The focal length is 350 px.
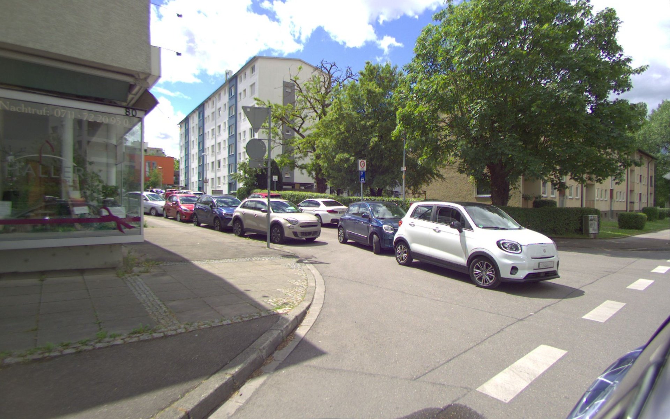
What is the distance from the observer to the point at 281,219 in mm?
12004

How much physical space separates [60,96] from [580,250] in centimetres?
1487

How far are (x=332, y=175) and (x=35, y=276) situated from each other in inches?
829

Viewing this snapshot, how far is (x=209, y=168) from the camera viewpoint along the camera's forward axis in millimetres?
58393

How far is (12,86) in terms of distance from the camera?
18.5 ft

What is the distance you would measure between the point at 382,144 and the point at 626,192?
4212 centimetres

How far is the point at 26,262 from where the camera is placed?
18.9ft

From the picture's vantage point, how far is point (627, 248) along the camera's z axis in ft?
42.9

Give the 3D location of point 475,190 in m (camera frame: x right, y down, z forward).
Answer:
(11.37, -1.11, 27.10)

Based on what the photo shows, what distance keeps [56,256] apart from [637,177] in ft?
212

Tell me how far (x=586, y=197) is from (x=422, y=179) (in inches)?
731

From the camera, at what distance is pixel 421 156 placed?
21.0m

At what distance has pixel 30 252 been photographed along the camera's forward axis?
579cm

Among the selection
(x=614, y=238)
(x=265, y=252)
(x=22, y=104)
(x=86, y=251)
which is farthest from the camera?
(x=614, y=238)

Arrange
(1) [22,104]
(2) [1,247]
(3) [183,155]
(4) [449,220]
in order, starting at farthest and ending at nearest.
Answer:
1. (3) [183,155]
2. (4) [449,220]
3. (1) [22,104]
4. (2) [1,247]

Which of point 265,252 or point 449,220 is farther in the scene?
point 265,252

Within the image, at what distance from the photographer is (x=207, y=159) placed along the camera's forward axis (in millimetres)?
59562

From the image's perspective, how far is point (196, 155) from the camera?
6511cm

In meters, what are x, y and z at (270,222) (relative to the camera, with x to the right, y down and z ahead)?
(-2.17, 0.58, 12.46)

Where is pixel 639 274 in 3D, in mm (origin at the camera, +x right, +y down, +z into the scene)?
(6943, 1496, 7773)

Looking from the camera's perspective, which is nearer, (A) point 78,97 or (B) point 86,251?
(A) point 78,97

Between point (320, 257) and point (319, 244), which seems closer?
point (320, 257)

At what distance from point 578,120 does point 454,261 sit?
10.5m
